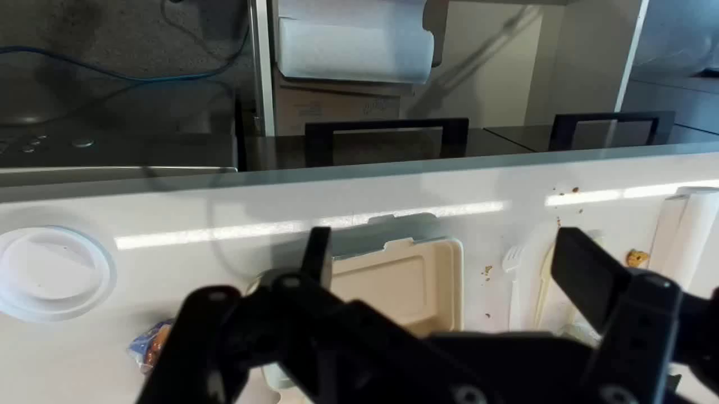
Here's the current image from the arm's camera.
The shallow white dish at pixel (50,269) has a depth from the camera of 356 millimeters.
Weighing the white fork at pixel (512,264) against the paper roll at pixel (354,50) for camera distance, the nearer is the white fork.
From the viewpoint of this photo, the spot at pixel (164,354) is 88 millimeters away.
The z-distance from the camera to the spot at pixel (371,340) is 86 millimeters.
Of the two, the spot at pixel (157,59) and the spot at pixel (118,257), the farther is the spot at pixel (157,59).
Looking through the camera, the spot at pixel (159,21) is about 1044 millimeters away.
